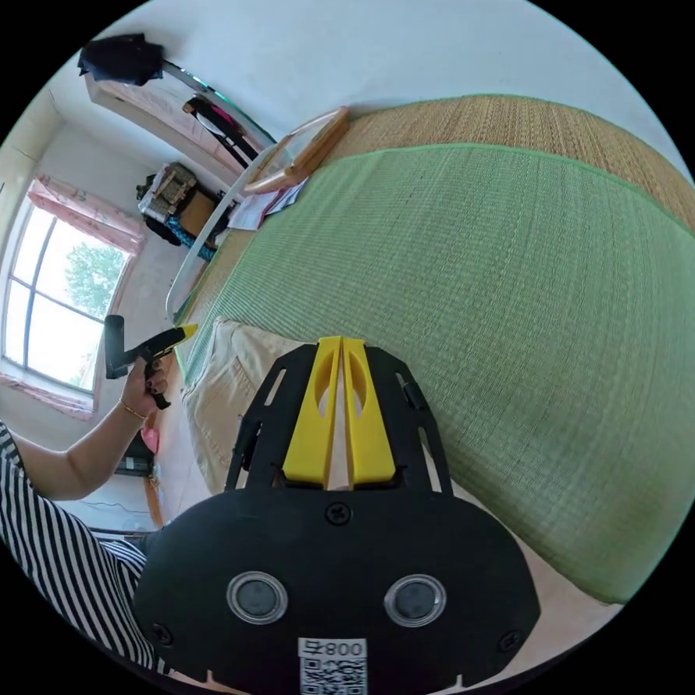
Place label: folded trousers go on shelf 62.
Query: I need to know: is the surface at (x=426, y=373) over 20 cm from the camera? Answer in JSON.
Result: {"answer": true}
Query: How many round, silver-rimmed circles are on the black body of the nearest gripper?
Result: There are two silver-rimmed circles.
Query: From this vantage point, how far off is the pants at pixel (x=222, y=400), in centimeters? Answer in JSON.
Result: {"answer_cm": 48.7}
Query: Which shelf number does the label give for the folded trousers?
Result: Shelf 62
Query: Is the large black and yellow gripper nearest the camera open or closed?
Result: The gripper is closed.
Query: Could you figure out which of the surface at (x=398, y=270) and the surface at (x=150, y=318) is farther away? Answer in JSON.
Result: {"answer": "surface at (x=150, y=318)"}
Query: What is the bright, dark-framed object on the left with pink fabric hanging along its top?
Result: It is a window.
Query: Give the 3D distance separating the pants at pixel (x=222, y=400) and the surface at (x=288, y=274). Report lengths in centimeters. Answer in JSON.
Result: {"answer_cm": 36.4}
